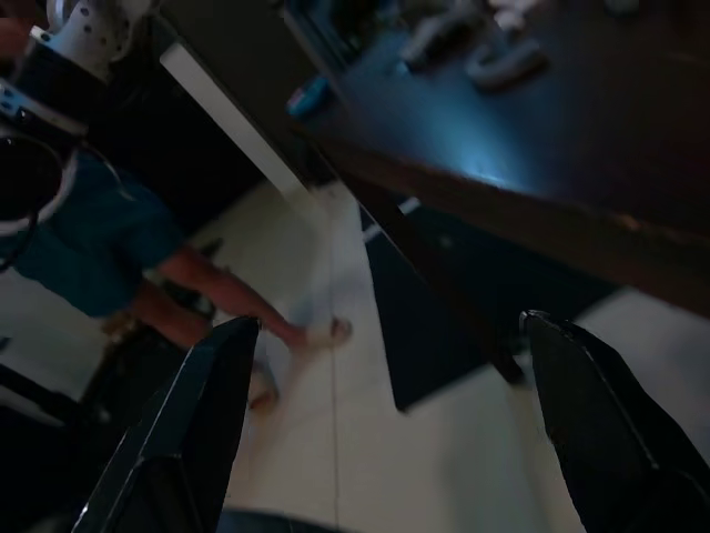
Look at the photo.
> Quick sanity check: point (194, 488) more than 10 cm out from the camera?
no
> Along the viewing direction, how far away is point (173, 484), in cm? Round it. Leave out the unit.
7
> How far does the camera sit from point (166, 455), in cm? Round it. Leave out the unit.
6
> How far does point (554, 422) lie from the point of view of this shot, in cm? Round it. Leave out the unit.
9
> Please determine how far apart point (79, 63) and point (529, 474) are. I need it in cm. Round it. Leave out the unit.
90
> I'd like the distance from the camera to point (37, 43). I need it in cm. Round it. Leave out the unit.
33
